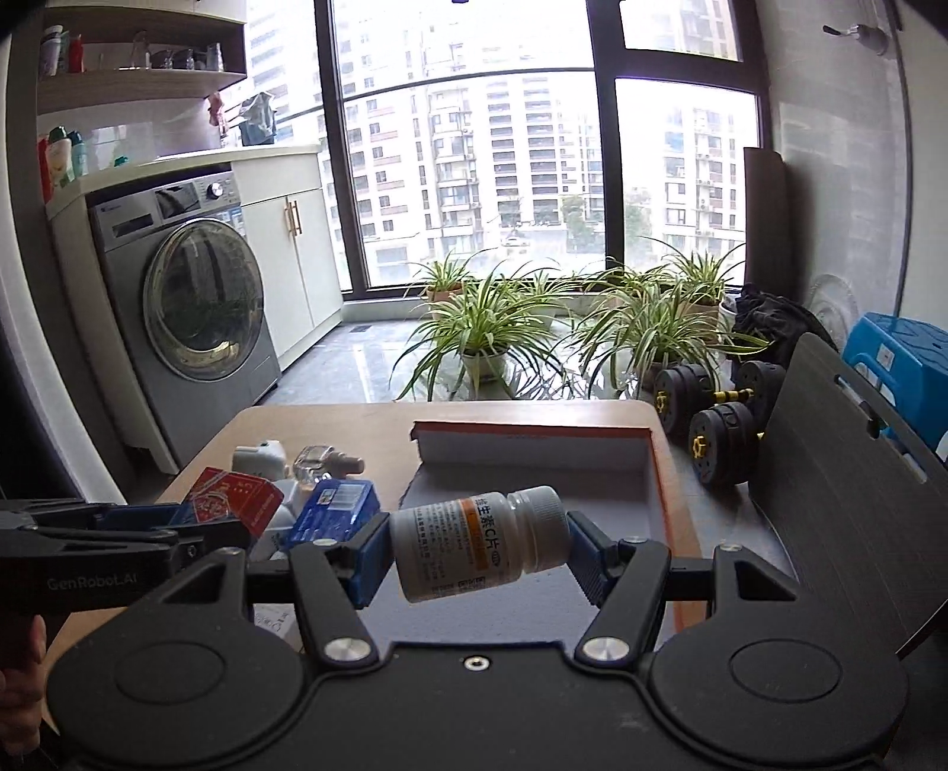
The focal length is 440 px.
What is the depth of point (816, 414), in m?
0.623
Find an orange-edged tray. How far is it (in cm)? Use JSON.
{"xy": [664, 510], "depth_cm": 30.3}
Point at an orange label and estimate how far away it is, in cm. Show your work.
Position in the image: (474, 546)
Edges: (466, 499), (484, 570)
Size in the image = √((484 - 466)² + (570 - 499)²) = 73 px
Real size ≈ 2.1 cm
Depth = focal length × real size / size in the image = 440 × 2.1 / 73 = 12.7 cm
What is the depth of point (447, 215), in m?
1.865
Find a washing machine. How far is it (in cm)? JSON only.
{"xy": [196, 321], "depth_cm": 110.6}
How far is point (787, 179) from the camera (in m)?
1.176
